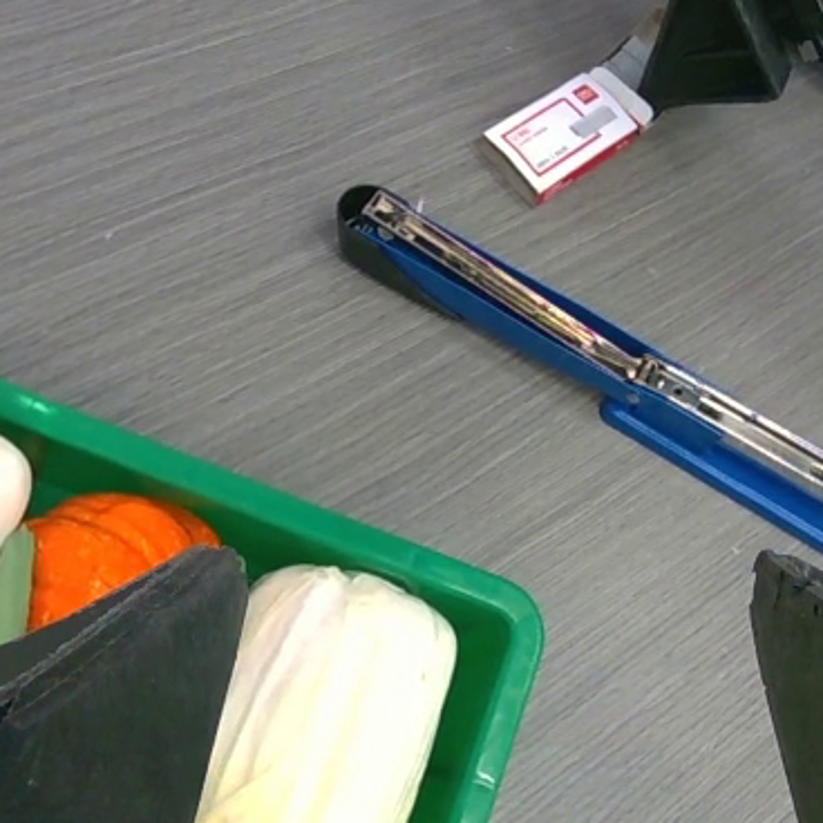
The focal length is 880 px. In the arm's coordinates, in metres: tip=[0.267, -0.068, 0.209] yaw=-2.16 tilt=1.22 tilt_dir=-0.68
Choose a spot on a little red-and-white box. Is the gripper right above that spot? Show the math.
Little red-and-white box: pixel (560, 137)
Spot straight below the gripper: (399, 655)
Offset right in the picture ≈ 0.072 m
Offset up in the picture ≈ 0.244 m
Picture right, in the arm's axes = (cos(yaw), sin(yaw)) = (cos(-2.16), sin(-2.16)) = (-0.556, -0.831)
Picture up, in the arm's axes = (-sin(yaw), cos(yaw)) = (0.831, -0.556)
Move = offset right × picture right + offset up × picture up = 0.072 × (-0.556, -0.831) + 0.244 × (0.831, -0.556) = (0.163, -0.195) m
New position = tip + move = (0.267, -0.068) + (0.163, -0.195) = (0.430, -0.263) m
Distance to move = √(0.163² + (-0.195)²) = 0.254 m
Lined up (within 0.02 m)? 0.254 ≥ 0.02, so no
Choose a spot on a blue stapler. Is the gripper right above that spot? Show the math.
Blue stapler: pixel (669, 410)
Spot straight below the gripper: (399, 655)
Offset right in the picture ≈ 0.116 m
Offset up in the picture ≈ 0.110 m
Picture right, in the arm's axes = (cos(yaw), sin(yaw)) = (cos(-2.16), sin(-2.16)) = (-0.556, -0.831)
Picture up, in the arm's axes = (-sin(yaw), cos(yaw)) = (0.831, -0.556)
Move = offset right × picture right + offset up × picture up = 0.116 × (-0.556, -0.831) + 0.110 × (0.831, -0.556) = (0.027, -0.158) m
New position = tip + move = (0.267, -0.068) + (0.027, -0.158) = (0.294, -0.226) m
Distance to move = √(0.027² + (-0.158)²) = 0.160 m
Lined up (within 0.02 m)? 0.160 ≥ 0.02, so no
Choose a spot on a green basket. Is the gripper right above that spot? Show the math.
Green basket: pixel (81, 455)
Spot straight below the gripper: (399, 655)
Offset right in the picture ≈ -0.099 m
Offset up in the picture ≈ 0.058 m
Picture right, in the arm's axes = (cos(yaw), sin(yaw)) = (cos(-2.16), sin(-2.16)) = (-0.556, -0.831)
Picture up, in the arm's axes = (-sin(yaw), cos(yaw)) = (0.831, -0.556)
Move = offset right × picture right + offset up × picture up = -0.099 × (-0.556, -0.831) + 0.058 × (0.831, -0.556) = (0.103, 0.050) m
New position = tip + move = (0.267, -0.068) + (0.103, 0.050) = (0.370, -0.018) m
Distance to move = √(0.103² + 0.050²) = 0.114 m
Lined up (within 0.02 m)? 0.114 ≥ 0.02, so no
